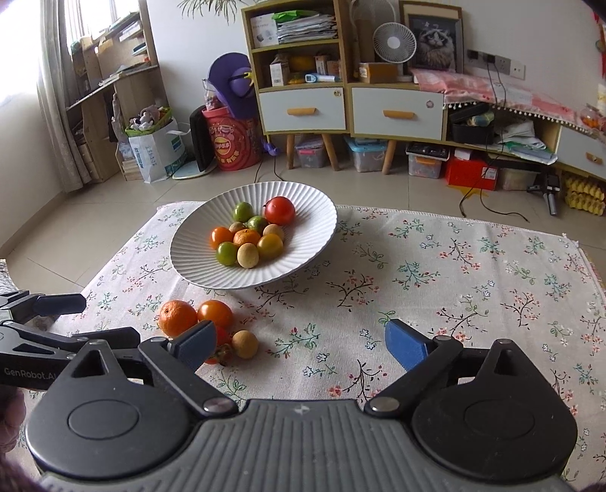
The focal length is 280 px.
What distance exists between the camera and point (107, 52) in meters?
1.309

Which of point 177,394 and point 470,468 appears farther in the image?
point 177,394

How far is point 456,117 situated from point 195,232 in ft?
3.295

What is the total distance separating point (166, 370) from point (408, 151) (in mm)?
1156

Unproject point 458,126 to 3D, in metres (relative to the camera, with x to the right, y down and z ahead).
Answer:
(0.596, -0.495, 0.860)

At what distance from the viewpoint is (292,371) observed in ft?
0.752

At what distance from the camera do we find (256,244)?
1.077ft

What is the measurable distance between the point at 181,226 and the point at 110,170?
6.580 feet

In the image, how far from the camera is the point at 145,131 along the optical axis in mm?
1238

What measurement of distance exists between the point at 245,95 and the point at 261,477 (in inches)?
52.96

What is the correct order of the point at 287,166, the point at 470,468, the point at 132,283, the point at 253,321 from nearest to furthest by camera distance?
1. the point at 470,468
2. the point at 253,321
3. the point at 132,283
4. the point at 287,166

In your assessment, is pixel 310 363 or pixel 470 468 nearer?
pixel 470 468

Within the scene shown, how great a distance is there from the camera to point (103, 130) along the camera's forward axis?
5.197 ft

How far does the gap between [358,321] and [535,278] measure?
237mm

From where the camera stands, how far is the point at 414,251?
0.323 m

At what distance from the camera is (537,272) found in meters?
0.262

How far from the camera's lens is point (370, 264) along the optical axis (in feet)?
1.028

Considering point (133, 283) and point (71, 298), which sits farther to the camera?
point (133, 283)

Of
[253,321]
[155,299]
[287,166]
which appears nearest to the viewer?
[253,321]

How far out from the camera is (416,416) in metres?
0.050

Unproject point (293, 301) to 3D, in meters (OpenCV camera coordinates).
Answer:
(-0.007, 0.045, 0.286)

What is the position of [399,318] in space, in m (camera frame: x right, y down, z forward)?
(0.096, 0.059, 0.259)

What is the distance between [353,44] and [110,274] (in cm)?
112.7
